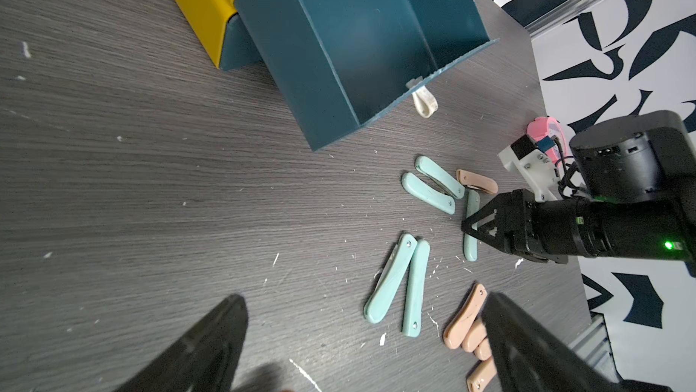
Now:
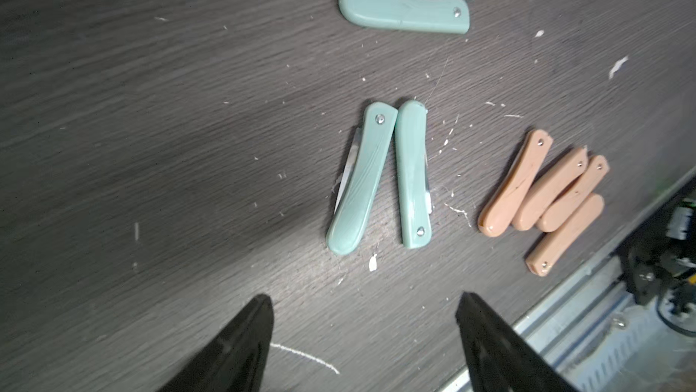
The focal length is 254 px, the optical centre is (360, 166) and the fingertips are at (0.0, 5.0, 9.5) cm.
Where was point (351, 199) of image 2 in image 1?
[386, 285]
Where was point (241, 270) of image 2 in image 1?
[315, 310]
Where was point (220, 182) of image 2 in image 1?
[324, 247]
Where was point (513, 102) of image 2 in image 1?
[468, 261]
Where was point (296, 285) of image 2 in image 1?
[338, 336]
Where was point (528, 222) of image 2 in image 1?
[471, 346]
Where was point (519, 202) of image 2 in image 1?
[468, 328]
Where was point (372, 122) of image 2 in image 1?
[404, 244]
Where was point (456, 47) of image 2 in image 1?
[446, 220]
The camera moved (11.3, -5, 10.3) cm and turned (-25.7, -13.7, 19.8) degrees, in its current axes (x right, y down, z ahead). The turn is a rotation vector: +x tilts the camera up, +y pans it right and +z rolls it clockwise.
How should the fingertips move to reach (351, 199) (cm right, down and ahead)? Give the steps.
Match in image 1: (386, 285)
Lens distortion: small
Corrected for the turn = (386, 285) rotated by (25.7, 13.7, -19.8) degrees = (464, 143)
Parallax in x = 464 - 351 = 113 px
Pixels from centre = 464 - 360 = 104 px
Depth = (focal length · move right - pixels from centre · move ahead) / parallax = (254 · 11.3 - 104 · 10.3) / 113 = (2870.2 - 1071.2) / 113 = 1799 / 113 = 15.9 cm
Right of the camera = (x - centre x) · depth / focal length = (351 - 360) · 15.9 / 254 = -0.6 cm
Down from the camera = (y - centre y) · depth / focal length = (199 - 166) · 15.9 / 254 = 2.1 cm
From the fingertips = (right, down, depth) - fingertips = (-0.6, 2.1, 15.9) - (0.0, 5.0, 9.5) = (-0.6, -2.9, 6.4) cm
Between the fingers? no
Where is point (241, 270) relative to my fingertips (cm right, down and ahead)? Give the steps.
Match in image 1: (315, 310)
Lens distortion: small
Corrected for the turn = (315, 310) rotated by (25.7, 13.7, -19.8) degrees = (405, 181)
Parallax in x = 405 - 241 = 164 px
Pixels from centre = 405 - 360 = 45 px
Depth = (focal length · move right - pixels from centre · move ahead) / parallax = (254 · 11.3 - 45 · 10.3) / 164 = (2870.2 - 463.5) / 164 = 2406.7 / 164 = 14.7 cm
Right of the camera ≈ -6.9 cm
Down from the camera ≈ 5.7 cm
From the fingertips = (right, down, depth) - fingertips = (-6.9, 5.7, 14.7) - (0.0, 5.0, 9.5) = (-6.9, 0.7, 5.2) cm
Between the fingers? no
